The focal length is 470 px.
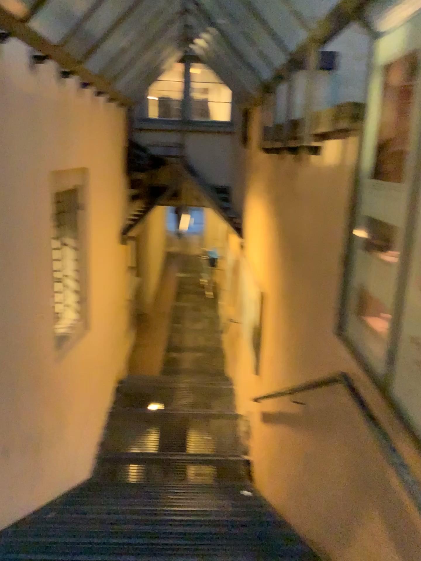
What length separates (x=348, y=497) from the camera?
6.24 ft

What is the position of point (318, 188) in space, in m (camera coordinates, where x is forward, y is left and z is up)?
(2.38, -0.55, 0.44)

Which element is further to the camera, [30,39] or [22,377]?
[22,377]

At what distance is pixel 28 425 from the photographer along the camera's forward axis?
3.42 meters

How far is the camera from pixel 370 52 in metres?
1.81

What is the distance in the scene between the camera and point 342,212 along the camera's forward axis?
2094 millimetres

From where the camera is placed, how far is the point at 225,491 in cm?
397

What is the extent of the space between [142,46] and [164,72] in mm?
291

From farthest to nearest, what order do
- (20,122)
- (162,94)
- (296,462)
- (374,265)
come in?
(162,94), (20,122), (296,462), (374,265)

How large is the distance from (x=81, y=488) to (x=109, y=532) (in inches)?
55.7

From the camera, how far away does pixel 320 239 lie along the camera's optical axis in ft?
7.75

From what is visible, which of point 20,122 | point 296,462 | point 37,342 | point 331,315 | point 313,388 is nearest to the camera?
point 331,315

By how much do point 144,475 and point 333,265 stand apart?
320cm

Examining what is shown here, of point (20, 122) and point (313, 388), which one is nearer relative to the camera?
point (313, 388)

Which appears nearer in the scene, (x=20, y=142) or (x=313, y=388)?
(x=313, y=388)

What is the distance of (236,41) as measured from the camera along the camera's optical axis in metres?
3.60

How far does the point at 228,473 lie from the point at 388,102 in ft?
13.3

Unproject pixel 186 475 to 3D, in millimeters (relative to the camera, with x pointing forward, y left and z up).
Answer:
(4543, 226, -1960)

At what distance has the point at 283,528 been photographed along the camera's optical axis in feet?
8.81

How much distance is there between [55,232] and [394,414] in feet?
12.8

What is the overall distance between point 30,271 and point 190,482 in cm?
245

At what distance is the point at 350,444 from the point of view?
1.91 m

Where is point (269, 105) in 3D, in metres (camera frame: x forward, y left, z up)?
(4.63, -0.60, 1.68)
